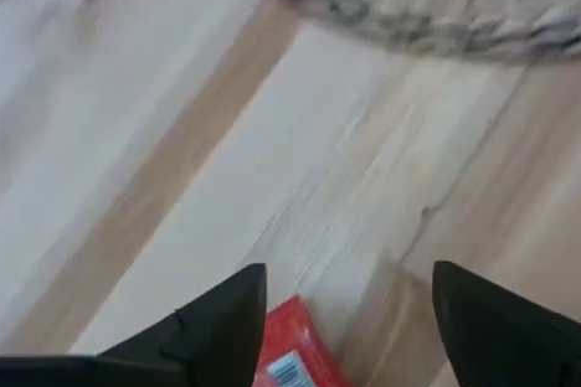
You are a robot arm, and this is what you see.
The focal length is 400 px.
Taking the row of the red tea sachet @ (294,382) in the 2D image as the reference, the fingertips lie above it.
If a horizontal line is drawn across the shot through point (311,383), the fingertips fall above it.
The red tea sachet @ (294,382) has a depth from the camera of 141 mm.
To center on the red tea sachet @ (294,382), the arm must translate left.
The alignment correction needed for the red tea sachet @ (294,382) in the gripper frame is 17 mm left and 49 mm down.
